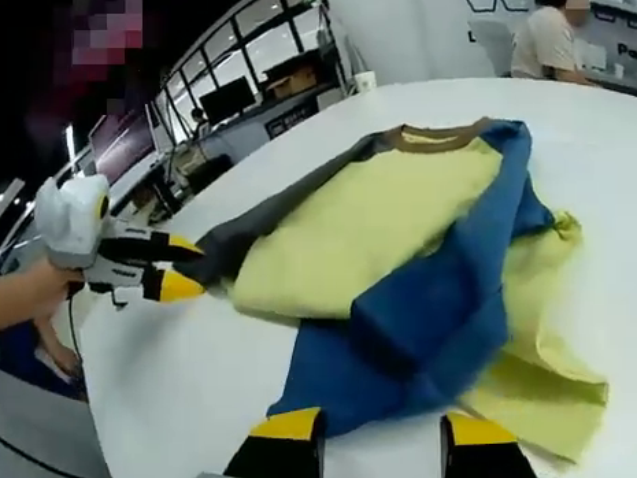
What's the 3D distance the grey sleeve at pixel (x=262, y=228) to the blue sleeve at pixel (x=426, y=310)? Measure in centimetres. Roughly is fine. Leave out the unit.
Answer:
20
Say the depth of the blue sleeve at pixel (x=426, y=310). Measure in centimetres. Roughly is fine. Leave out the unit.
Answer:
13
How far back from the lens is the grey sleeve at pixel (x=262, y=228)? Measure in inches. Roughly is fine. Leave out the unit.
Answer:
12
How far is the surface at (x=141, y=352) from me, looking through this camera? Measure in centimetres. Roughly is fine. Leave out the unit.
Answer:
26
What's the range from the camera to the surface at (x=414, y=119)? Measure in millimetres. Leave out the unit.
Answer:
488
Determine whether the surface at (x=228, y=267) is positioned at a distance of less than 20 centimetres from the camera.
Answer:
no
